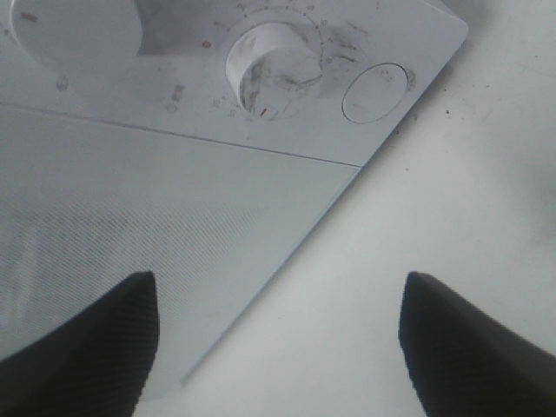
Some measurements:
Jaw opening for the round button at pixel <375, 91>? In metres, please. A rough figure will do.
Probably around 0.03 m.
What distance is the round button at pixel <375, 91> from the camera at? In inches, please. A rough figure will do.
Around 8 in.
